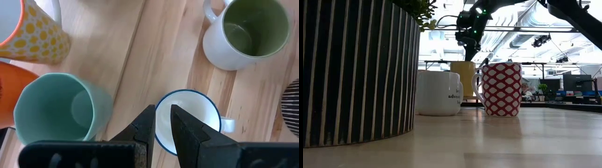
Q1. Need to know: does aligning with the teal mug seen at (58, 108) require a leftward move of the jaws?
A1. Yes.

Q2. Would moving the gripper 47 mm in its pointing direction leave it still before the teal mug seen at (58, 108)?
A2. Yes.

